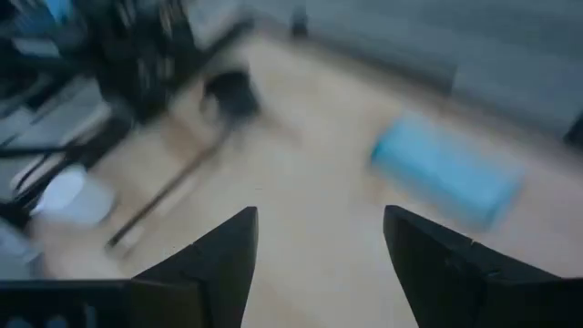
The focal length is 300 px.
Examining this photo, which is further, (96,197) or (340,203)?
(96,197)

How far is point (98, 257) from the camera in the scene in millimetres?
557

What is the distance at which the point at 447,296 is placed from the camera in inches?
2.73

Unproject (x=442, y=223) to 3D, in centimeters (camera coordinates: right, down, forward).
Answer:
(21.7, 8.5, 42.7)

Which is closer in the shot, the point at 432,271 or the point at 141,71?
the point at 432,271

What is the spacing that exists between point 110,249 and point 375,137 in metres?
0.541

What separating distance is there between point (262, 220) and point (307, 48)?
439 millimetres

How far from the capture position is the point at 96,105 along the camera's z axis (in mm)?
824

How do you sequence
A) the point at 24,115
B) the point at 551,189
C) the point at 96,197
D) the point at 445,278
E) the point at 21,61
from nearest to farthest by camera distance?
the point at 445,278, the point at 551,189, the point at 96,197, the point at 21,61, the point at 24,115

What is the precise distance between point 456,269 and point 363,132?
0.497 m

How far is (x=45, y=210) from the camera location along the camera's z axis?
0.572 meters

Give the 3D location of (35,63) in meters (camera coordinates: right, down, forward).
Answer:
(-0.561, -0.223, 0.641)

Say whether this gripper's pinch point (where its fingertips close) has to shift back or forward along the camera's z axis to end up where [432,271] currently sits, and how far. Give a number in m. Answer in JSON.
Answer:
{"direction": "back", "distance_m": 0.034}

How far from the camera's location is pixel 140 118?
2.357 feet

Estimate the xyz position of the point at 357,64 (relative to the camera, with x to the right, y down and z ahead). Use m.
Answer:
(0.142, -0.219, 0.642)

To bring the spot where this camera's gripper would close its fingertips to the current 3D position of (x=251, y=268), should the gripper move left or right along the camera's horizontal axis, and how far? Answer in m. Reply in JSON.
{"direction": "left", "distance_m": 0.024}

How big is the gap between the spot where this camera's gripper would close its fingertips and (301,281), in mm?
361

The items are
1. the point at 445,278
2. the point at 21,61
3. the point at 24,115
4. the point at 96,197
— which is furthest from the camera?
the point at 24,115

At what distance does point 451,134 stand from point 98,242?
684 mm

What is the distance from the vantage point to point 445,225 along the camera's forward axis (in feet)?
1.392

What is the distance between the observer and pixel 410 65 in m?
0.647

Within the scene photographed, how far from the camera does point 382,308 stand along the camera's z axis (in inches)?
15.39

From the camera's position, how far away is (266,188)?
540mm

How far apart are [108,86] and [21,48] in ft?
0.582

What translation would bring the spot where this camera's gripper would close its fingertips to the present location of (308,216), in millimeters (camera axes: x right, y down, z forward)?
(16, 66, 379)

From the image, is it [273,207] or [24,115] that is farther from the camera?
[24,115]

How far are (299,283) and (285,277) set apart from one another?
23mm
